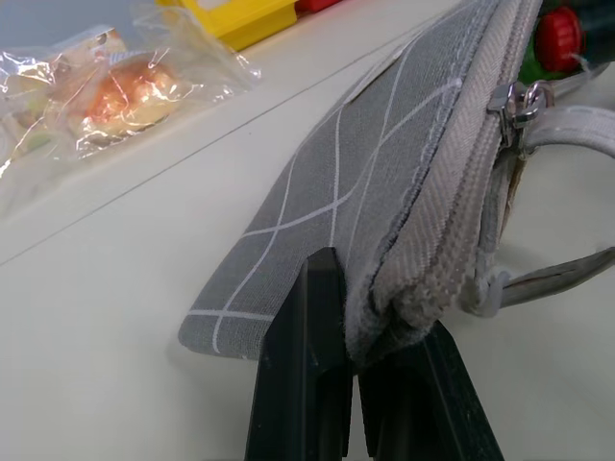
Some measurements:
Distance of pixel (545, 120) from the lens? A rough figure will do.
About 7 cm
how far between pixel (545, 120) and pixel (89, 341)
A rough figure will do.
About 17 cm
What distance is pixel (119, 161) from the camera at? A rough figure will do.
About 28 cm
Tell me whether pixel (222, 221) is closer to the camera than pixel (326, 167). (yes/no)
No
Range to pixel (526, 111)? A rough figure will do.
About 7 cm
What's the camera's distance to pixel (89, 341)? A rough figure will do.
About 15 cm
For this image, determine the depth of pixel (400, 134). A rough figure will do.
About 8 cm
How far from pixel (526, 111) is pixel (119, 161)? A rough figure will do.
About 28 cm
